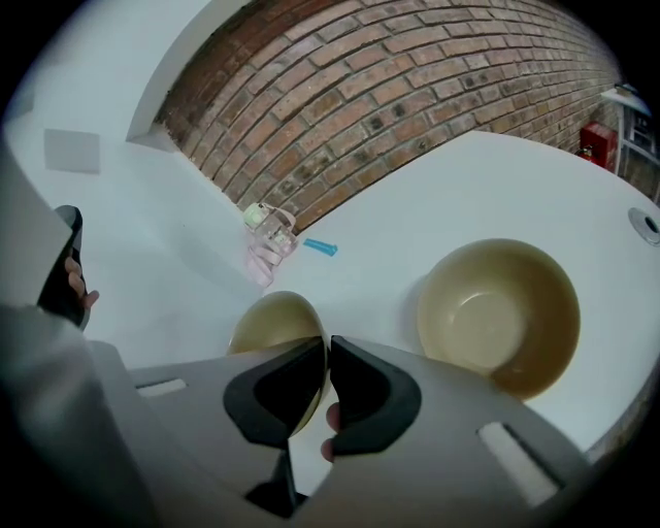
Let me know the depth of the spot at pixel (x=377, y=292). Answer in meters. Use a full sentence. The spot at pixel (x=377, y=292) sits 0.204 m from the camera.
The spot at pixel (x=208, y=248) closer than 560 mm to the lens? Yes.
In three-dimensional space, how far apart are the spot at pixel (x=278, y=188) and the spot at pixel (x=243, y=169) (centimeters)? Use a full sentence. The spot at pixel (x=278, y=188) and the spot at pixel (x=243, y=169) are 12.9 cm apart.
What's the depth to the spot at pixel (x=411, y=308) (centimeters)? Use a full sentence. The spot at pixel (x=411, y=308) lies at roughly 16.1 cm from the camera.
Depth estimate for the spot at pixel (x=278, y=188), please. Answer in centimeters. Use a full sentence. The spot at pixel (x=278, y=188) lies at roughly 45.7 cm from the camera.
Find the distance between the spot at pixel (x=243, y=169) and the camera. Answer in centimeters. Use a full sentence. In this image, the depth of the spot at pixel (x=243, y=169) is roughly 41.3 cm.
